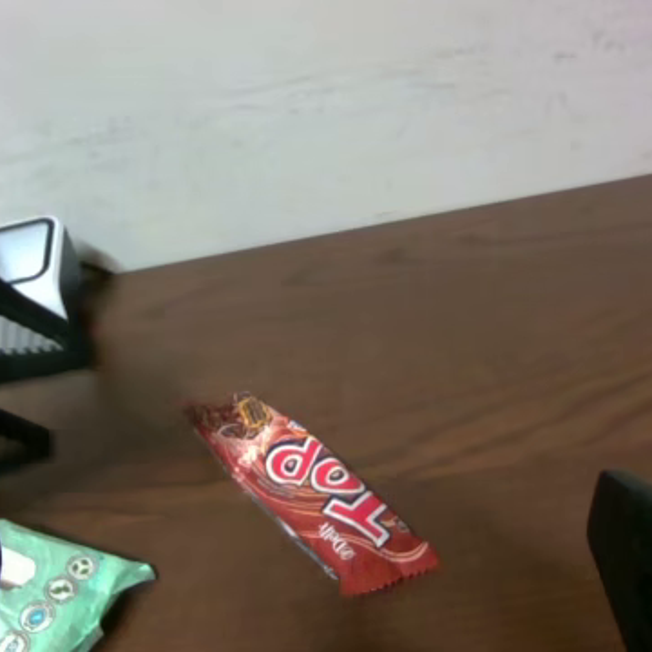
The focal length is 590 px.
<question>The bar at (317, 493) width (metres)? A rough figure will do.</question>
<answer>0.04 metres</answer>
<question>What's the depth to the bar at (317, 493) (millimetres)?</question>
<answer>291 millimetres</answer>
